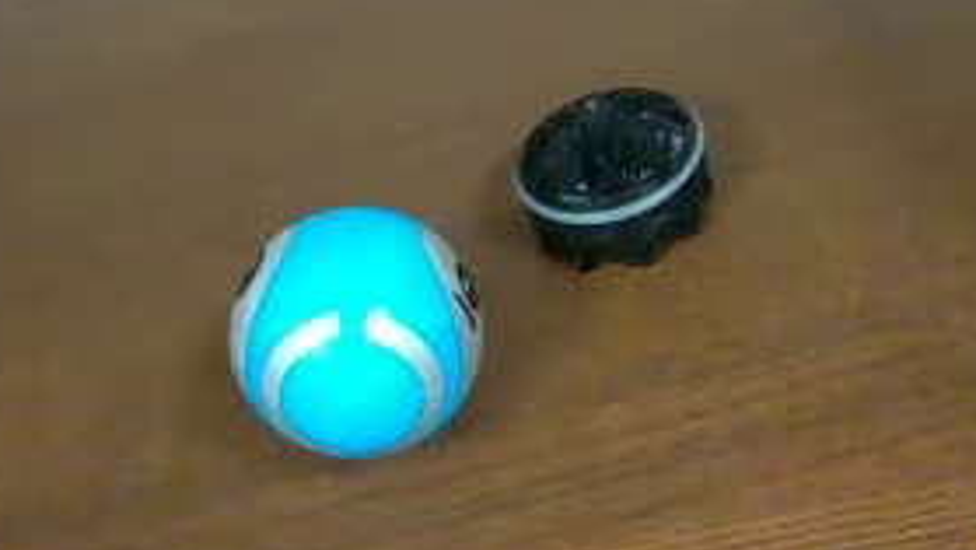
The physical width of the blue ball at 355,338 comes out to 6 centimeters.
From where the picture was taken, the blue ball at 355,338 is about 25 centimeters away.
